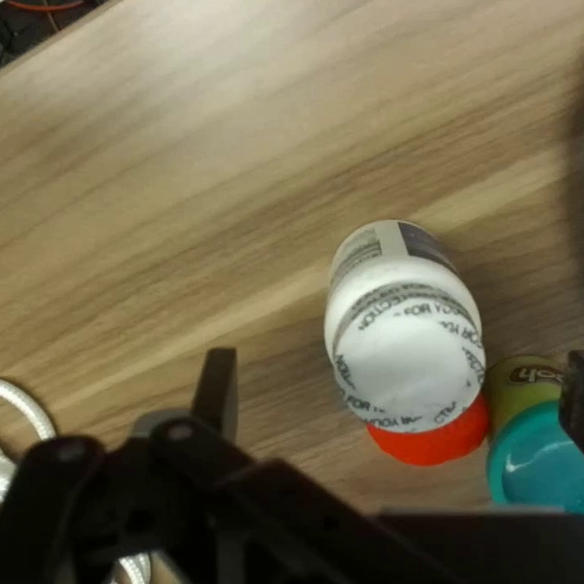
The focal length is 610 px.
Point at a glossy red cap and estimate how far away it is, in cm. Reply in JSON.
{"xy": [422, 448], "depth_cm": 21.6}
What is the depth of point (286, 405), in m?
0.264
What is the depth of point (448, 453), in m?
0.215
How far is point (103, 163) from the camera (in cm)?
23.9
